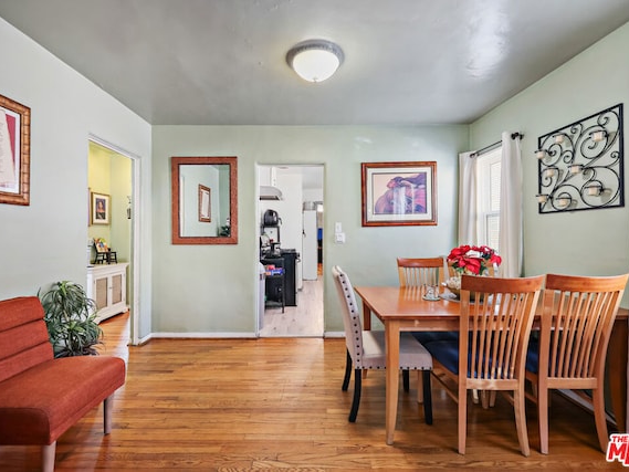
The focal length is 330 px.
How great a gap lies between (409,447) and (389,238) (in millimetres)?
2342

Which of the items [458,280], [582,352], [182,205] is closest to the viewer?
[582,352]

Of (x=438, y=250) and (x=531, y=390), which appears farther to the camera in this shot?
(x=438, y=250)

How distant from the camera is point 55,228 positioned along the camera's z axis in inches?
91.0

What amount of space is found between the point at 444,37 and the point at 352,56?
61 cm

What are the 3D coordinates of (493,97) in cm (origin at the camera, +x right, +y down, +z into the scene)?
(169, -131, 313)

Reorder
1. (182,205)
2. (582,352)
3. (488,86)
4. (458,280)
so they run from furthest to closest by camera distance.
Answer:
(182,205) > (488,86) > (458,280) > (582,352)

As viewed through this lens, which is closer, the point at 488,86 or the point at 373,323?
the point at 488,86

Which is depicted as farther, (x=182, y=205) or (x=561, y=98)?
(x=182, y=205)

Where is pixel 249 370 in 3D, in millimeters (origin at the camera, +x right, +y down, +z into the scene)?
(-588, 1210, 2905)

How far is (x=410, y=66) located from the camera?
2.51 meters

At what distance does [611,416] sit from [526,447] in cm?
80

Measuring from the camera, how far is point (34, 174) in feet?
7.03

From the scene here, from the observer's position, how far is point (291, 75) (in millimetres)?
2621

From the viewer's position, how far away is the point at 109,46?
2.19 meters

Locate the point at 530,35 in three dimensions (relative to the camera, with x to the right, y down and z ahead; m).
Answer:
(1.39, -1.29, 2.14)

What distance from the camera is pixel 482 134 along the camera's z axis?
362cm

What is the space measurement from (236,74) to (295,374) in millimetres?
2563

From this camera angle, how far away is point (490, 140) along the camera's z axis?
348 centimetres

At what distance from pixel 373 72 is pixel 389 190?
156cm

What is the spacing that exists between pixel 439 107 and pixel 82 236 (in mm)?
3497

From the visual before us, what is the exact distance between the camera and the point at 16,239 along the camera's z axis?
2.00 m

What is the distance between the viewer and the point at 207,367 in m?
2.98
